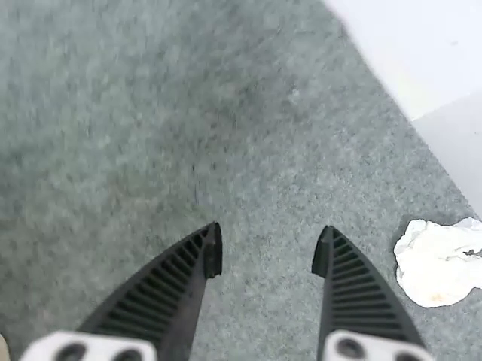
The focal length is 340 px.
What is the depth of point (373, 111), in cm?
28.7
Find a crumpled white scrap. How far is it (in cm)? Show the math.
Location: (440, 259)
Opposite edges: (437, 224), (440, 305)
Span in the image = sqrt((440 - 437)^2 + (305 - 224)^2) = 81 px
True span ≈ 6.3 cm
Distance from the camera = focal length * true span / span in the image = 340 * 6.3 / 81 = 26.4 cm
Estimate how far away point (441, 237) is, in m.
0.27
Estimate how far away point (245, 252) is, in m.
0.25
